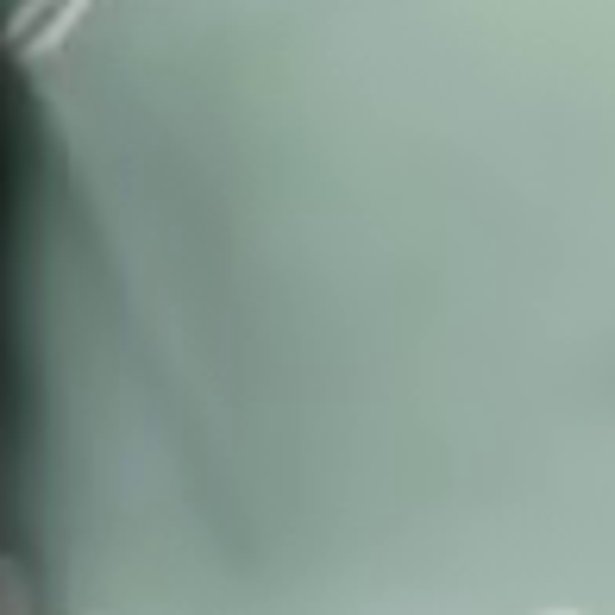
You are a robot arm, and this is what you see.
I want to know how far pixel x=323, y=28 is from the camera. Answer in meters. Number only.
0.180
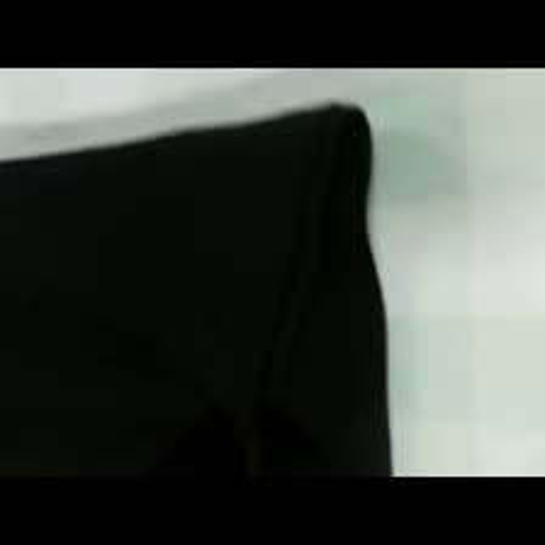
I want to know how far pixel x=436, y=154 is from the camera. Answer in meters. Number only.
0.184
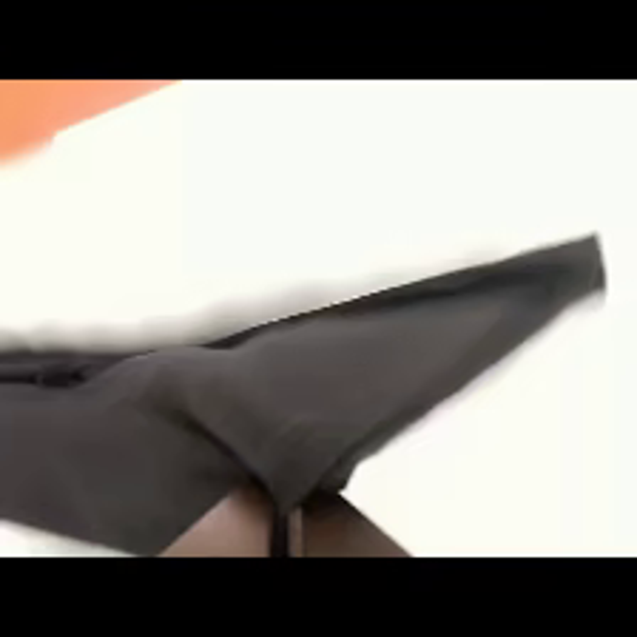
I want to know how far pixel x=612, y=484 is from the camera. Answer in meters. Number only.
0.409
